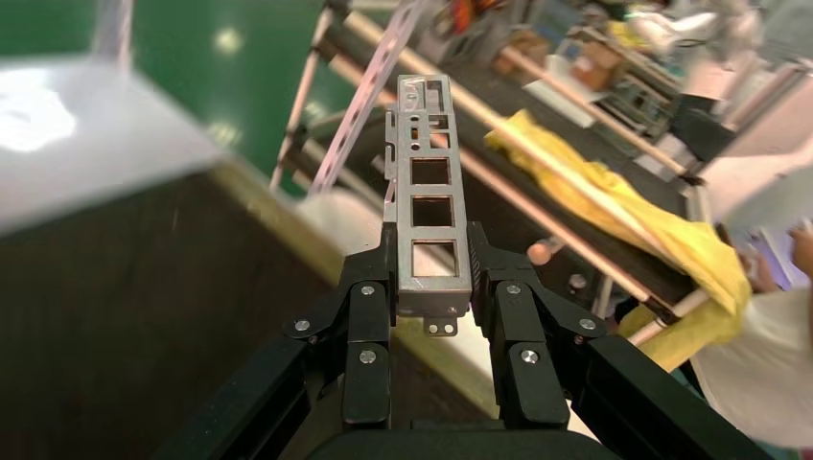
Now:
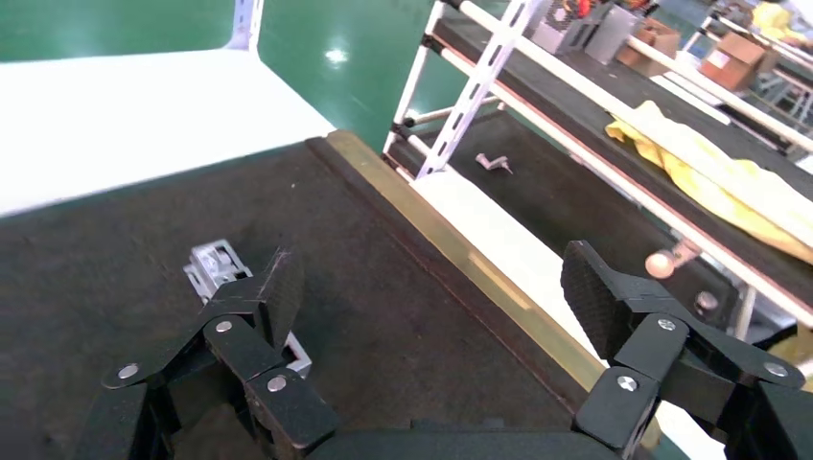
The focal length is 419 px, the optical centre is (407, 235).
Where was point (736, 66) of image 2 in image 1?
[598, 70]
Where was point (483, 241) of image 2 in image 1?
hidden
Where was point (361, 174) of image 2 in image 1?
[248, 204]
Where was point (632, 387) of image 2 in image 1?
on the gripper
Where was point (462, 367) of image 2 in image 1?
hidden
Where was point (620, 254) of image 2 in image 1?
[507, 242]
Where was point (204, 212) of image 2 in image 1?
[78, 258]
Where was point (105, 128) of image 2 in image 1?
out of view
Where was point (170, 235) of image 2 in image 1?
[39, 287]
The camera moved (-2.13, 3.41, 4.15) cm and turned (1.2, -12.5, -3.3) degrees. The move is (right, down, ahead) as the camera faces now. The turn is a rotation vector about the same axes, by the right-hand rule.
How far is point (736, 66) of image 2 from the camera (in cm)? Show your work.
Match in image 1: (598, 70)
Lens distortion: small
Corrected for the turn = (598, 70) rotated by (-1.2, 12.5, 3.3) degrees = (731, 73)
Disparity in y = 73 - 66 = 7 px, too small to triangulate
Estimated depth ≈ 278.0 cm
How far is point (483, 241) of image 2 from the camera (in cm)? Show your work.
Match in image 1: hidden, so can't triangulate
Estimated depth ≈ 51.9 cm
